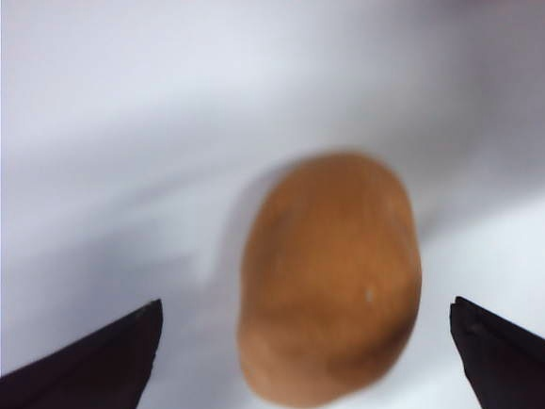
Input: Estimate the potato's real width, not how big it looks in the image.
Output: 0.068 metres
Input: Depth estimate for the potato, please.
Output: 0.141 metres
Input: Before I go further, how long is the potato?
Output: 0.101 metres
